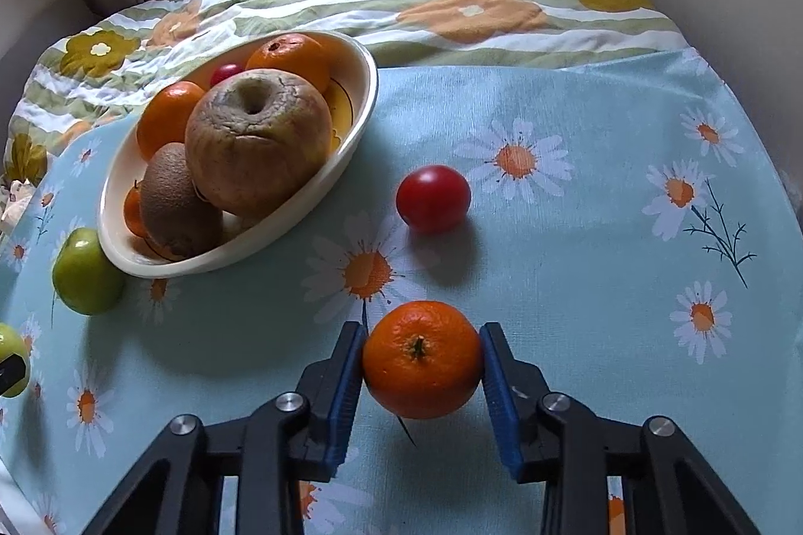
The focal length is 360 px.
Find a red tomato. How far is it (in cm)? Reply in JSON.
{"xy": [433, 199], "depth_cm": 15.2}
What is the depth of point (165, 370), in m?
0.148
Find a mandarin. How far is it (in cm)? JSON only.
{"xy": [422, 359], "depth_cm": 9.7}
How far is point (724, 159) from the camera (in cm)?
17.4
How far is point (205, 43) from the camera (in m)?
0.709
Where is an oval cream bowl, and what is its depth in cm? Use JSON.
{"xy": [360, 117], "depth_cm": 16.4}
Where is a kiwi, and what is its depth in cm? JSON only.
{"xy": [179, 202], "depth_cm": 14.3}
